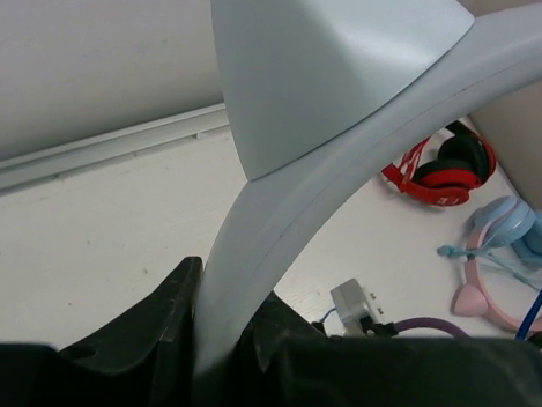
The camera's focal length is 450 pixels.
Of the spot at (438, 254) and the spot at (75, 23), the one with the larger depth is the spot at (438, 254).
Of the spot at (193, 167) and the spot at (468, 100), the one with the larger depth is the spot at (193, 167).
Of the spot at (130, 96) and the spot at (355, 37), the one with the larger depth is the spot at (130, 96).
The spot at (354, 91) appears at a camera distance of 8 centimeters.
The distance separating the spot at (130, 96) and the spot at (468, 100) is roughly 61 centimeters.
Straight-line distance, the spot at (355, 37) to the spot at (438, 254): 68 centimeters.
